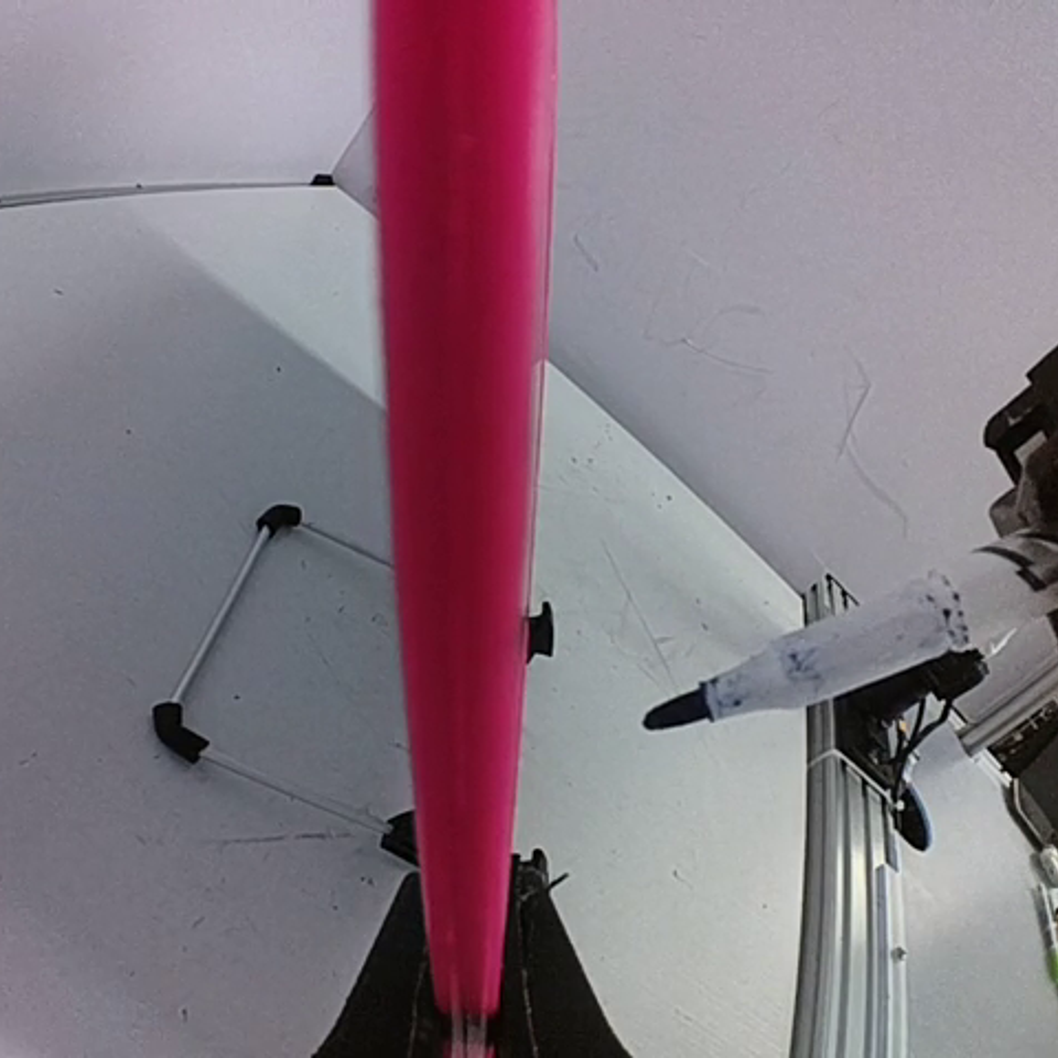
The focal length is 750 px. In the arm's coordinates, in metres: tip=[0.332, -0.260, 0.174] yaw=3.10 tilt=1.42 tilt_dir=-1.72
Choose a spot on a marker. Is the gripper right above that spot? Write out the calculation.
Marker: pixel (827, 655)
Spot straight below the gripper: (479, 895)
Gap right in the picture ≈ 0.005 m
Gap up in the picture ≈ 0.002 m
Picture right, in the arm's axes = (cos(yaw), sin(yaw)) = (cos(3.10), sin(3.10)) = (-0.999, 0.042)
Picture up, in the arm's axes = (-sin(yaw), cos(yaw)) = (-0.042, -0.999)
Move = gap right × picture right + gap up × picture up = 0.005 × (-0.999, 0.042) + 0.002 × (-0.042, -0.999) = (-0.005, -0.002) m
Goal = tip + move = (0.332, -0.260) + (-0.005, -0.002) = (0.327, -0.262) m
Length of the move = √((-0.005)² + (-0.002)²) = 0.005 m
Lined up (within 0.02 m)? 0.005 < 0.02, so yes
